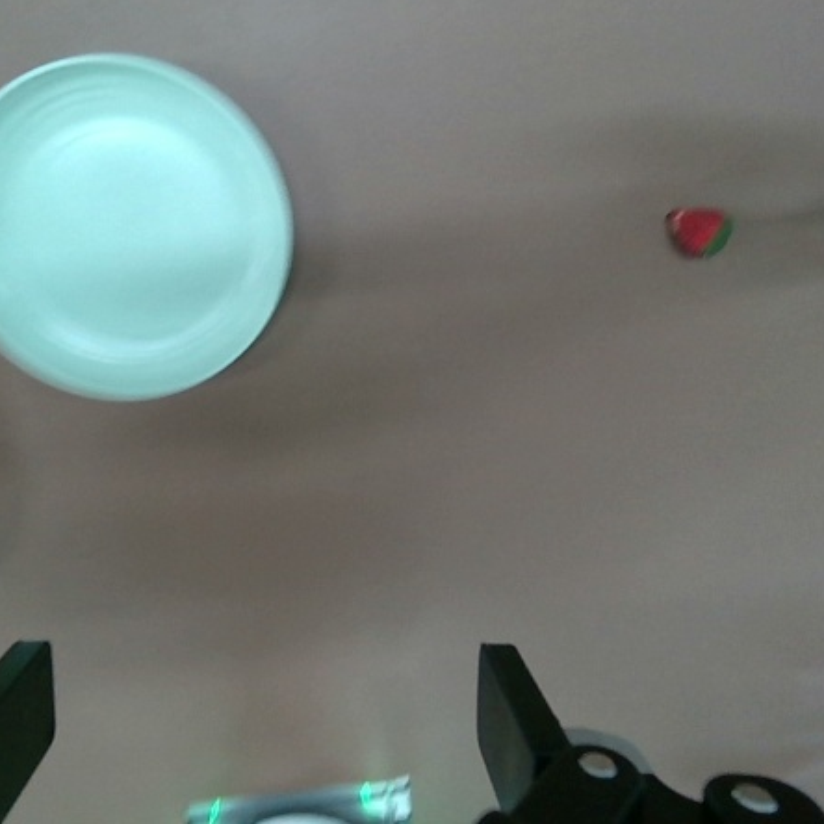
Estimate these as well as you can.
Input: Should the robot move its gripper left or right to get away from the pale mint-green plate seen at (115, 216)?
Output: Right.
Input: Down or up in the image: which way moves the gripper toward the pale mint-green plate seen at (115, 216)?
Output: Up.
